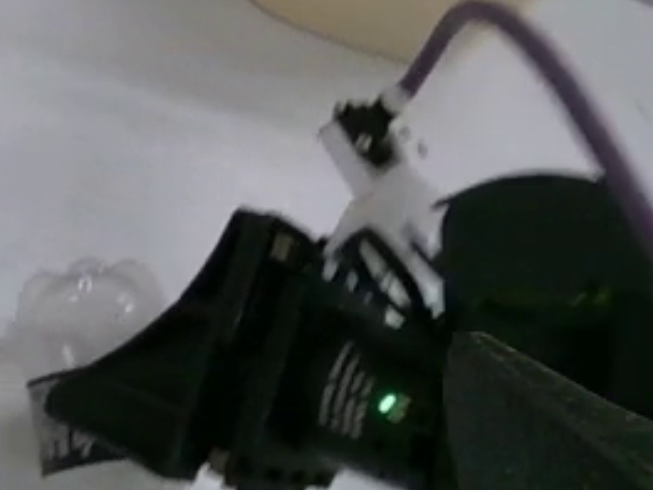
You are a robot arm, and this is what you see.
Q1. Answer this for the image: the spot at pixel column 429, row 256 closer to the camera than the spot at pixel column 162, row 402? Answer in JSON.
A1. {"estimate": true}

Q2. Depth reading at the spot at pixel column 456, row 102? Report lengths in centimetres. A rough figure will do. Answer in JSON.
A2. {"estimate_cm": 66}

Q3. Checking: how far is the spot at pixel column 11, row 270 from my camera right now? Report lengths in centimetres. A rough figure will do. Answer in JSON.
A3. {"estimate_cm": 45}

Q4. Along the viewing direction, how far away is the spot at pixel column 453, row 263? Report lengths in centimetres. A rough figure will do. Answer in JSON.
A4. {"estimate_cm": 26}

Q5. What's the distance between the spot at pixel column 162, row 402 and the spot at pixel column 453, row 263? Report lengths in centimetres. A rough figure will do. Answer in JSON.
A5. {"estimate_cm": 13}

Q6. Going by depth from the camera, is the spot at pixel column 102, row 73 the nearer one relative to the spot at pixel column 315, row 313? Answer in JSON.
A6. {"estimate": false}

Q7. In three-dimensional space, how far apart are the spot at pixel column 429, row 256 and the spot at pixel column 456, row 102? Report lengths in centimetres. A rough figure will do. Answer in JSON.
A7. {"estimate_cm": 41}

